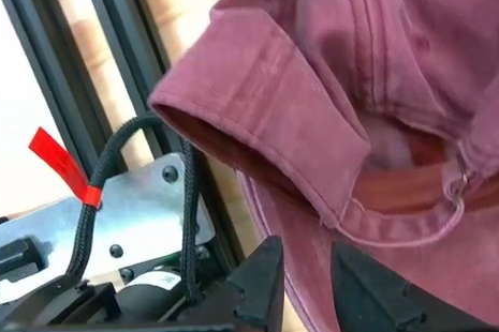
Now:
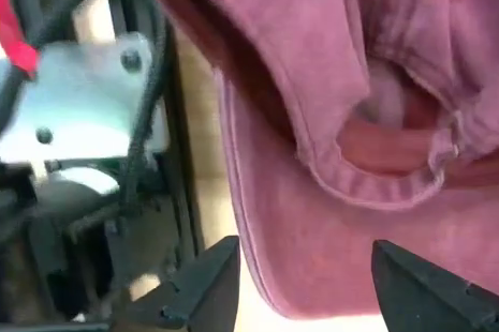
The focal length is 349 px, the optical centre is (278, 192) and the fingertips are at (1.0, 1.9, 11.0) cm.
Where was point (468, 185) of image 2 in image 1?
[492, 204]
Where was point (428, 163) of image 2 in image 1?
[444, 194]
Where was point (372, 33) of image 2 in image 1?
[360, 97]
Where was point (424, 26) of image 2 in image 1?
[401, 82]
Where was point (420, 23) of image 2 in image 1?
[396, 81]
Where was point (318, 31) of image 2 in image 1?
[307, 121]
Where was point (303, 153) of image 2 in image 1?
[326, 219]
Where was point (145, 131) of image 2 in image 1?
[193, 227]
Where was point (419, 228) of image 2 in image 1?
[458, 255]
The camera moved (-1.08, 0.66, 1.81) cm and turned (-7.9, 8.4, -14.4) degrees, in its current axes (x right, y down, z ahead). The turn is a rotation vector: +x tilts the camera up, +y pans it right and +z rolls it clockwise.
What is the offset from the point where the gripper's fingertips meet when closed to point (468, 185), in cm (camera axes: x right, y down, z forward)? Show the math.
Same point in image 1: (492, 204)
Lens distortion: small
Corrected for the turn = (492, 204) rotated by (7.9, -8.4, 14.4) degrees = (424, 200)
Disparity in x = 424 - 468 = -44 px
Pixels from centre = 424 - 278 = 146 px
Depth = (focal length * move right - pixels from centre * move ahead) / disparity = (349 * (-1.08) - 146 * 1.81) / (-44) = (-376.92 - 264.26) / (-44) = -641.18 / (-44) = 14.6 cm
Right of the camera = (x - centre x) * depth / focal length = (468 - 278) * 14.6 / 349 = 7.9 cm
Down from the camera = (y - centre y) * depth / focal length = (185 - 192) * 14.6 / 349 = -0.3 cm
Offset = (right, down, depth) - fingertips = (7.9, -0.3, 14.6) - (1.0, 1.9, 11.0) = (6.9, -2.2, 3.6) cm
Would closing now pinch that exact spot? no
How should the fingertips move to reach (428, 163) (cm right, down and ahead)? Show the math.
Same point in image 1: (444, 194)
Lens distortion: small
Corrected for the turn = (444, 194) rotated by (7.9, -8.4, 14.4) degrees = (386, 180)
Disparity in x = 386 - 428 = -42 px
Pixels from centre = 386 - 278 = 108 px
Depth = (focal length * move right - pixels from centre * move ahead) / disparity = (349 * (-1.08) - 108 * 1.81) / (-42) = (-376.92 - 195.48) / (-42) = -572.4 / (-42) = 13.6 cm
Right of the camera = (x - centre x) * depth / focal length = (428 - 278) * 13.6 / 349 = 5.8 cm
Down from the camera = (y - centre y) * depth / focal length = (163 - 192) * 13.6 / 349 = -1.1 cm
Offset = (right, down, depth) - fingertips = (5.8, -1.1, 13.6) - (1.0, 1.9, 11.0) = (4.8, -3.0, 2.6) cm
Would closing now pinch that exact spot? no
